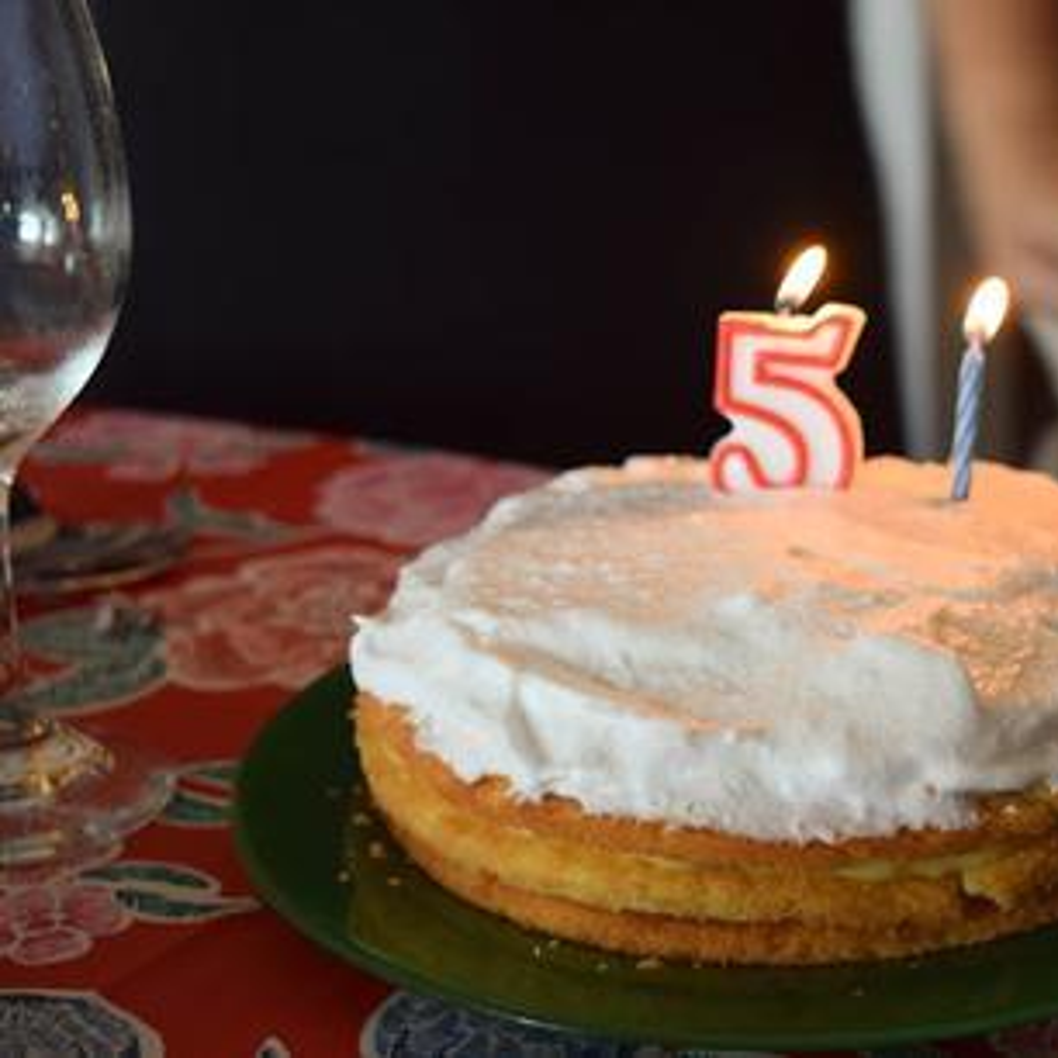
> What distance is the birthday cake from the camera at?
70.2 cm.
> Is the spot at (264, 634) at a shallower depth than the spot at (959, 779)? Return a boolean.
False
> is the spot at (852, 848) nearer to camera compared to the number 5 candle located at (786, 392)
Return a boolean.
True
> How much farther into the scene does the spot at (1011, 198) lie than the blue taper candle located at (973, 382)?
38.9 cm.
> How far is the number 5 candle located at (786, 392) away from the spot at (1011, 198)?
40.3 cm.
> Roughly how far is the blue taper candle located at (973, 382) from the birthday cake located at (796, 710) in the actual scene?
15.1 cm.
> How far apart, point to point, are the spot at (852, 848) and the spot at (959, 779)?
2.9 cm.
